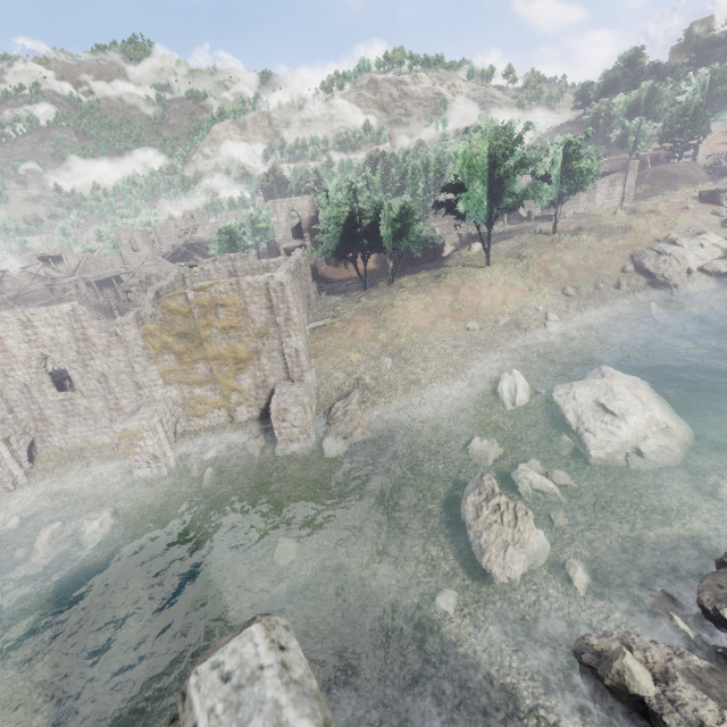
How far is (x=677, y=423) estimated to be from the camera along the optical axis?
61.4 ft

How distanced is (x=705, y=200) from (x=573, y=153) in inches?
571

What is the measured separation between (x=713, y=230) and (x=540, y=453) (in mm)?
33981

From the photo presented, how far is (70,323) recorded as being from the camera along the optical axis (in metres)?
22.2

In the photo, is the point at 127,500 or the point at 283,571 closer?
the point at 283,571

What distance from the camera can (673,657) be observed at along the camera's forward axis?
962 cm

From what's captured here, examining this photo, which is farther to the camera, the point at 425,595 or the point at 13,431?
the point at 13,431

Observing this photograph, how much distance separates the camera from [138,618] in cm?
1556

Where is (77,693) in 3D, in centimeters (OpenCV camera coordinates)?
(-1052, 1216, 1339)

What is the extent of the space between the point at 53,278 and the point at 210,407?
60515mm

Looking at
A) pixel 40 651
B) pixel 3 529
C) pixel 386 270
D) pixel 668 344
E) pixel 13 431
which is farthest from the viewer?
pixel 386 270

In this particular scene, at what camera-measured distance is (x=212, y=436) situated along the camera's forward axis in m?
24.8

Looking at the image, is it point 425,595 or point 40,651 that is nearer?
point 425,595

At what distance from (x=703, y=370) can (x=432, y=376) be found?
17.6 meters

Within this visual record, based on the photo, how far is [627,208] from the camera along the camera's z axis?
42.7 meters

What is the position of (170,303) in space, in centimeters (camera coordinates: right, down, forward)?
(-1170, -362, 2209)

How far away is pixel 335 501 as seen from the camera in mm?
18750

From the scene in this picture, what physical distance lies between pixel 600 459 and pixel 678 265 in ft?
84.5

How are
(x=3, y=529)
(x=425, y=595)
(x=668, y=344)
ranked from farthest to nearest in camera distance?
(x=668, y=344), (x=3, y=529), (x=425, y=595)

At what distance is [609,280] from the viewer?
3422 cm

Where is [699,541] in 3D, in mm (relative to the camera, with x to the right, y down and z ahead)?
(12474, 6606, 13508)

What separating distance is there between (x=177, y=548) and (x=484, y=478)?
15505mm

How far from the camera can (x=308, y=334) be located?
2959cm
